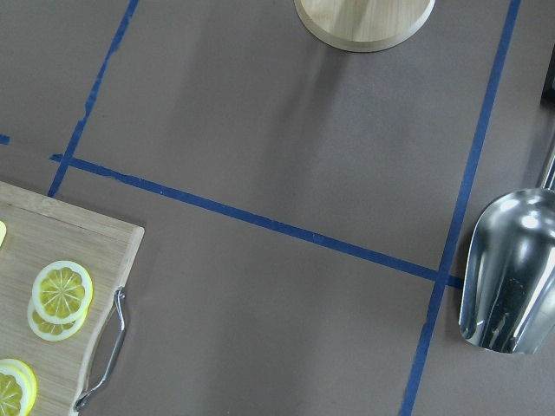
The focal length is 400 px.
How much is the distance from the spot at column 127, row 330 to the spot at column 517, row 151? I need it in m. 0.419 m
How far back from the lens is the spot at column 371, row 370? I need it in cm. 36.8 cm
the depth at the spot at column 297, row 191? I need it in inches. 15.8 in
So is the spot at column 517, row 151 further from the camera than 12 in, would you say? yes
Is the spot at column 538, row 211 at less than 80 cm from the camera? yes
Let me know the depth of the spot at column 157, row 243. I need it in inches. 15.9 in
